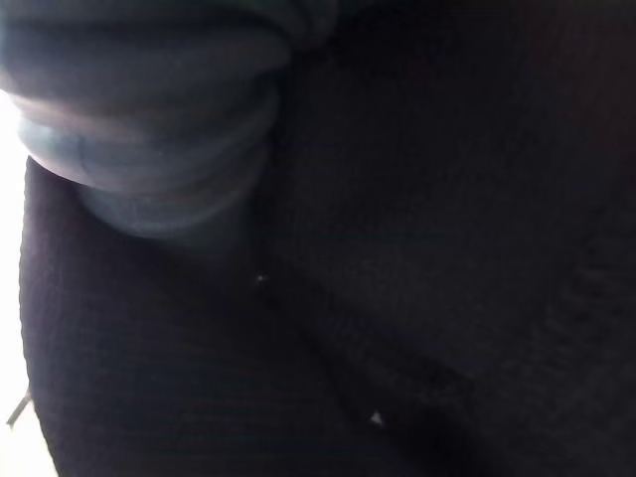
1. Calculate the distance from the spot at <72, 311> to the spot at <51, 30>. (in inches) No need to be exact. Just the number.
2
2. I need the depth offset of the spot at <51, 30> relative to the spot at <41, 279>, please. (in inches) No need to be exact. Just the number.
-1
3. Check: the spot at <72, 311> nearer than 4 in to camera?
Yes.
